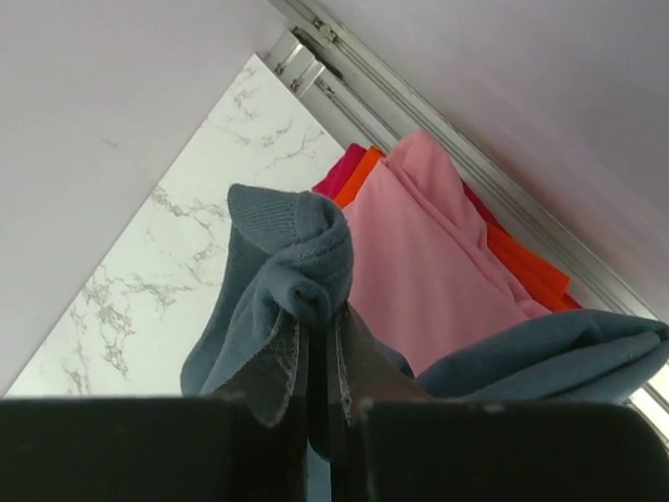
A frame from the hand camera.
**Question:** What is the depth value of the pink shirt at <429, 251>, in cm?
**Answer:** 32.8cm or so.

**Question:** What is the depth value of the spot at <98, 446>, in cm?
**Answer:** 3.2cm or so.

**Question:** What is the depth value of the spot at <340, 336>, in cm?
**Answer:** 10.8cm or so.

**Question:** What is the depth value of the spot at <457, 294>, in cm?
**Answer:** 31.3cm or so.

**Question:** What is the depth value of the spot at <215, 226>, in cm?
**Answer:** 51.5cm or so.

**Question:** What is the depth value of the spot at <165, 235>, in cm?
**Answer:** 55.3cm or so.

